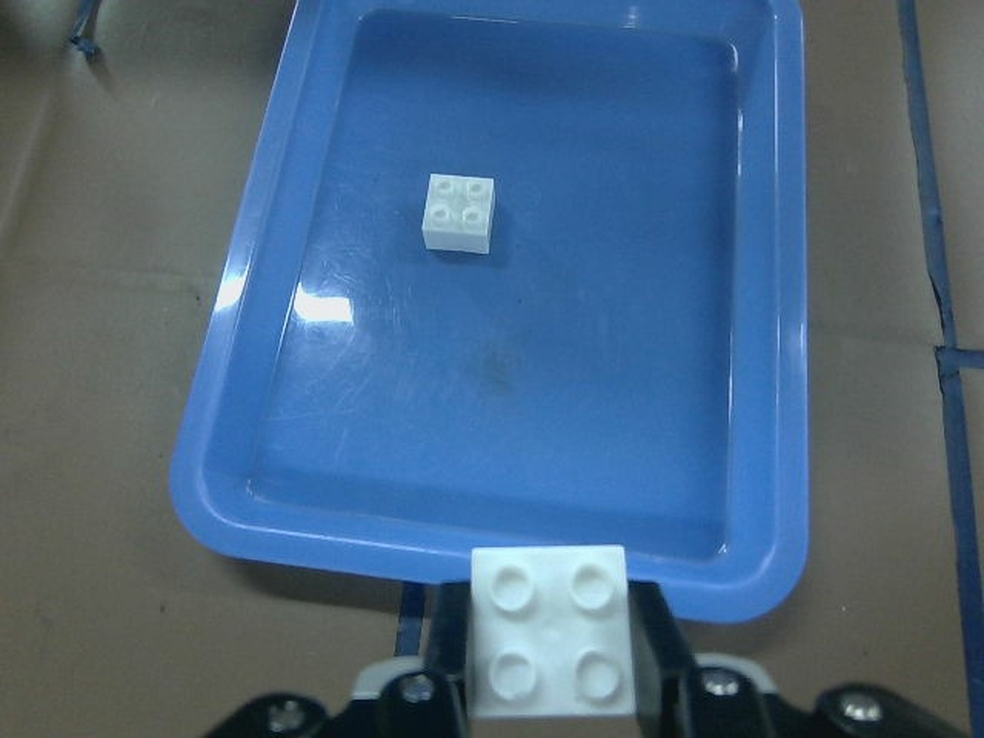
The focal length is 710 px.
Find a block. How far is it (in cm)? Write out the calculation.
Pixel: (548, 641)
Opposite edges: (471, 633), (629, 630)
Apparent span = √((629 − 471)² + (633 − 630)²) = 158 px
Actual span ≈ 3.1 cm
Depth = focal length × actual span ÷ apparent span = 710 × 3.1 ÷ 158 = 13.9 cm
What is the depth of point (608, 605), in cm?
14.0
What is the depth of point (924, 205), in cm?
35.9
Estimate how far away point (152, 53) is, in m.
0.406
